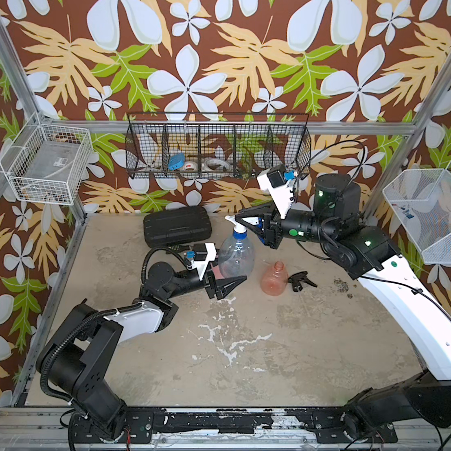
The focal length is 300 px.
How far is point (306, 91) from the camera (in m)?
0.882
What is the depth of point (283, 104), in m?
0.909
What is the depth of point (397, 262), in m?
0.463
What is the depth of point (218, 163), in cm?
99.8
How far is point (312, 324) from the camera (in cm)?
93.8
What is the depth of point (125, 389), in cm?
81.4
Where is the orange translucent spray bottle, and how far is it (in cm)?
(274, 279), 102.1 cm
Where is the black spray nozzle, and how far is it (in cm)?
(297, 279), 102.8 cm
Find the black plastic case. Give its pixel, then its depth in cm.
(179, 227), 110.7 cm
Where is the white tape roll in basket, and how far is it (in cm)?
(212, 164), 99.6 cm
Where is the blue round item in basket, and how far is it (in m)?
(176, 161), 0.959 m
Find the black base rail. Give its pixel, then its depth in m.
(135, 428), 0.749 m
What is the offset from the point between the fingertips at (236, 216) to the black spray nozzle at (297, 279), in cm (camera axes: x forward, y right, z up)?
40.1, 24.9, -17.8
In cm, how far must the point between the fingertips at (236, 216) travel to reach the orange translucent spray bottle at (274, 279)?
46.3
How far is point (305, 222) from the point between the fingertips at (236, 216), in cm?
14.5
